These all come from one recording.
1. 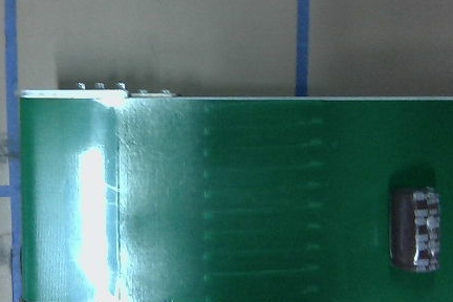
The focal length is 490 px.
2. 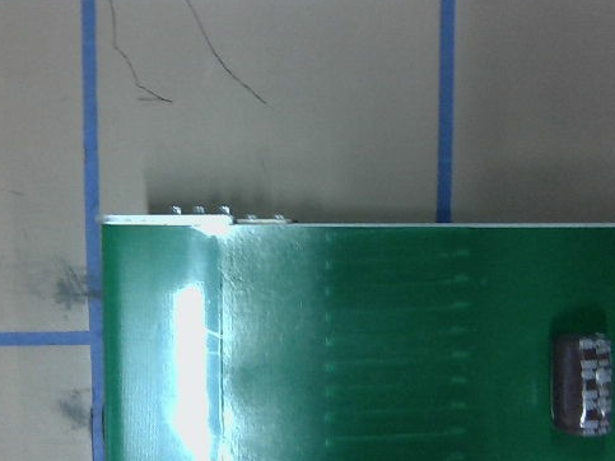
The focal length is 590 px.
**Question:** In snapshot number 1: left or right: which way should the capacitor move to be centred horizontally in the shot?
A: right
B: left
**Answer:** B

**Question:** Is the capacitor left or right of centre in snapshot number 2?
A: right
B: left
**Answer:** A

